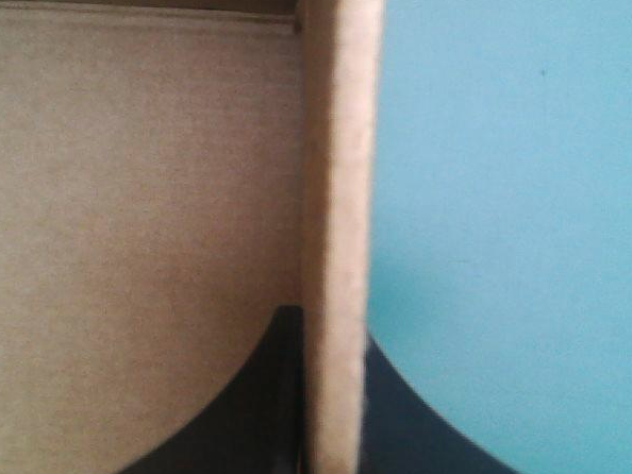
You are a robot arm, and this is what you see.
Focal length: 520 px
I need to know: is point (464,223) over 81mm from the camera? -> yep
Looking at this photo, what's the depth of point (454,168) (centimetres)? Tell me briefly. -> Measured from the camera, point (454,168) is 17.7cm away.
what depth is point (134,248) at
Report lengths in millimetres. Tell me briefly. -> Point (134,248) has a depth from the camera of 155mm.
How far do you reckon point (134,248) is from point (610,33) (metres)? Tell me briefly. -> In the real scene, point (134,248) and point (610,33) are separated by 0.168m, point to point.
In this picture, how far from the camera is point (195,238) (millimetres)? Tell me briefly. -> The estimated depth of point (195,238) from the camera is 155mm.
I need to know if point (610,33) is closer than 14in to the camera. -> yep
